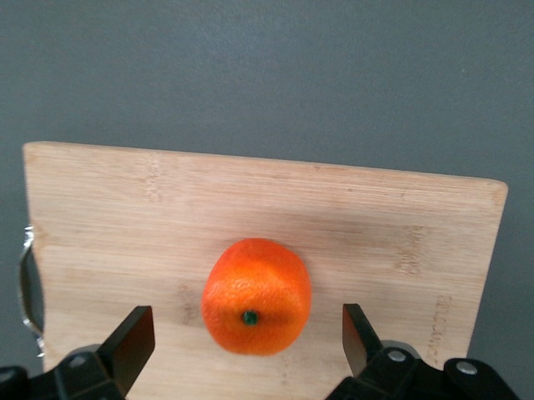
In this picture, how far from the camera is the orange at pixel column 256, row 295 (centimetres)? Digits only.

17.8

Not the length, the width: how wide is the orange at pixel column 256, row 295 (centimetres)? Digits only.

6.4

